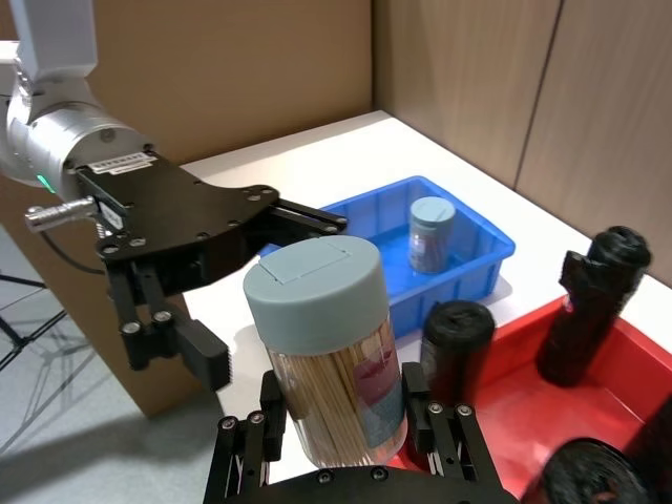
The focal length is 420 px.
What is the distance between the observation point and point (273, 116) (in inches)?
31.16

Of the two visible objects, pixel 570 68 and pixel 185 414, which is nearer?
pixel 570 68

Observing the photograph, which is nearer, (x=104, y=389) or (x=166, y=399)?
(x=166, y=399)

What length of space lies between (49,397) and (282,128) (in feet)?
3.251

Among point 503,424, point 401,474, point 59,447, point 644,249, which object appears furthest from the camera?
point 59,447

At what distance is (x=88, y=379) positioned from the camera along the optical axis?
1.156m

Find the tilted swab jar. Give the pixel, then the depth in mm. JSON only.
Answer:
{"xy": [326, 348], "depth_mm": 123}

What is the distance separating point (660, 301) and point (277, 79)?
66.8cm

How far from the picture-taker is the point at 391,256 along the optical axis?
53.3cm

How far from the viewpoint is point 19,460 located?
1013mm

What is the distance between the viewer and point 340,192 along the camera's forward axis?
0.652m

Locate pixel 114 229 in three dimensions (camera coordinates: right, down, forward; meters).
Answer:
(-0.109, -0.012, 0.204)

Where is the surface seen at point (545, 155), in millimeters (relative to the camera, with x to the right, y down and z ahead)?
(289, -133, 563)

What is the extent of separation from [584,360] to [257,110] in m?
0.655

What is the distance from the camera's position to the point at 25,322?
1355mm

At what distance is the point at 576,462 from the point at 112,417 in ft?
3.826

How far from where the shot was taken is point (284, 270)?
0.136m

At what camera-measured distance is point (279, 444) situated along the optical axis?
0.455 ft
